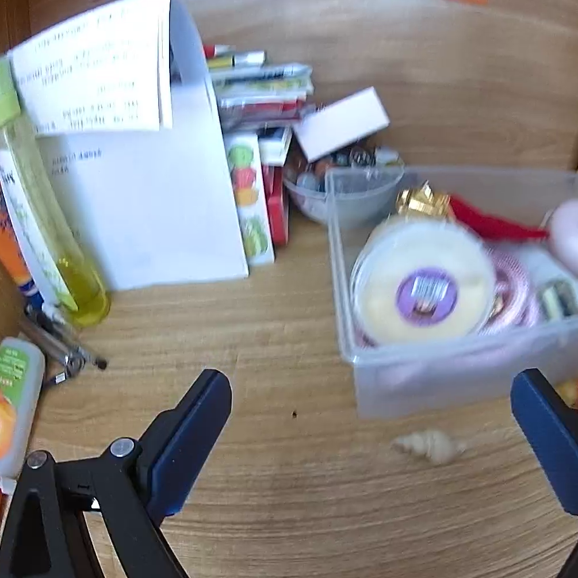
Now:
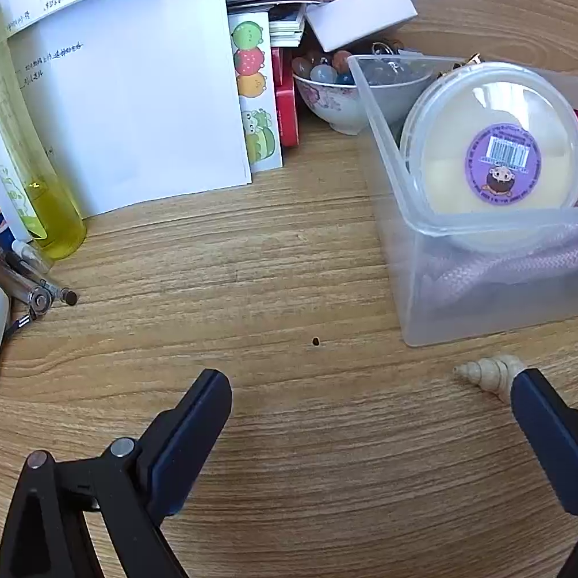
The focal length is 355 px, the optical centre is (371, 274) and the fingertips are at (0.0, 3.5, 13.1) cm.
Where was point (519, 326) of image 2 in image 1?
[454, 405]
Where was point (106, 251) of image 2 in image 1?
[129, 326]
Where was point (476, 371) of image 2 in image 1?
[408, 442]
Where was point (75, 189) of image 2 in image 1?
[98, 267]
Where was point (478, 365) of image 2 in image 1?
[410, 437]
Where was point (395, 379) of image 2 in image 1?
[351, 444]
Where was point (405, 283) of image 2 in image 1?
[356, 376]
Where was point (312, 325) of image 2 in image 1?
[292, 401]
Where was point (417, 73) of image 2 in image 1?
[387, 179]
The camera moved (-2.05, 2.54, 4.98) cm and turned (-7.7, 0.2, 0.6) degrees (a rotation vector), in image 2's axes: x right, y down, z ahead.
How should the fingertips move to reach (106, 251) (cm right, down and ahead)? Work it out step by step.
Same point in image 1: (129, 326)
Lens distortion: too large to triangulate
Estimated depth ≈ 17.6 cm
Right of the camera ≈ -16.6 cm
Down from the camera ≈ -1.4 cm
From the fingertips = (right, down, depth) - fingertips = (-16.6, -1.4, 17.6) - (0.0, 3.5, 13.1) = (-16.6, -4.9, 4.5) cm
Would closing now pinch that exact spot? no
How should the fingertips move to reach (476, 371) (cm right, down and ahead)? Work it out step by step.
Same point in image 1: (408, 442)
Lens distortion: large, but it mostly cancels out here
Without the rotation = (408, 442) rotated by (7.7, -0.2, -0.6) degrees = (406, 386)
Shift in x = 406 - 476 = -70 px
Pixels from centre = 406 - 371 = 35 px
Depth = (focal length × move right - pixels from centre × move ahead) / shift = (355 × (-2.05) - 35 × 4.98) / (-70) = (-727.75 - 174.3) / (-70) = -902.05 / (-70) = 12.9 cm
Right of the camera ≈ 4.0 cm
Down from the camera ≈ 3.7 cm
From the fingertips = (right, down, depth) - fingertips = (4.0, 3.7, 12.9) - (0.0, 3.5, 13.1) = (4.0, 0.2, -0.2) cm
Would closing now pinch that exact spot? maybe
